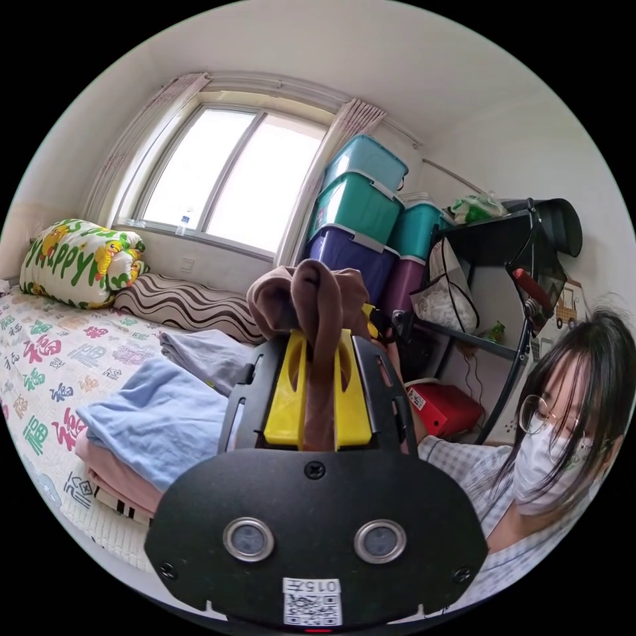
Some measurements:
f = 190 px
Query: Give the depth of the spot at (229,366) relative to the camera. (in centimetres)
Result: about 53.0 centimetres
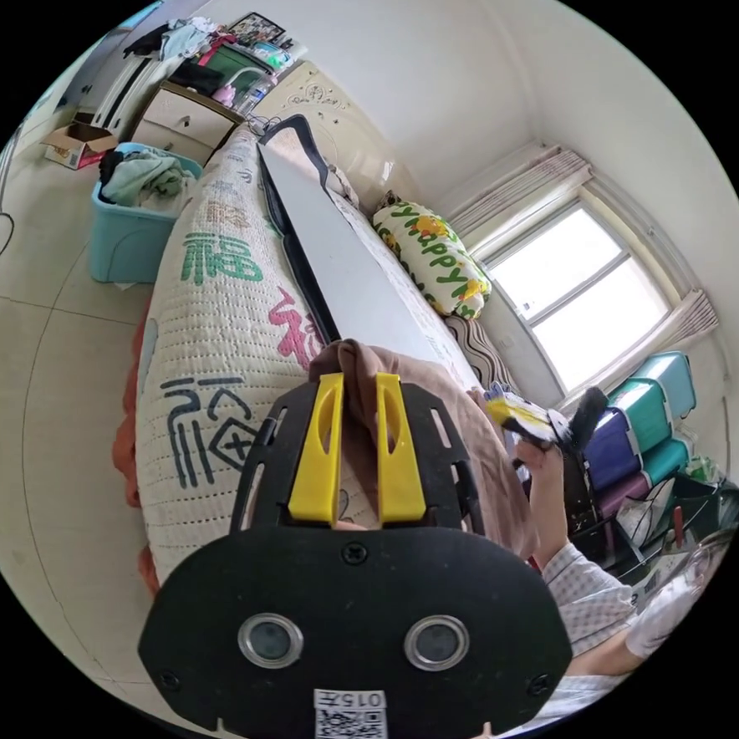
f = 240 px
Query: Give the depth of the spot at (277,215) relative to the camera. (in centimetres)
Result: about 41.3 centimetres
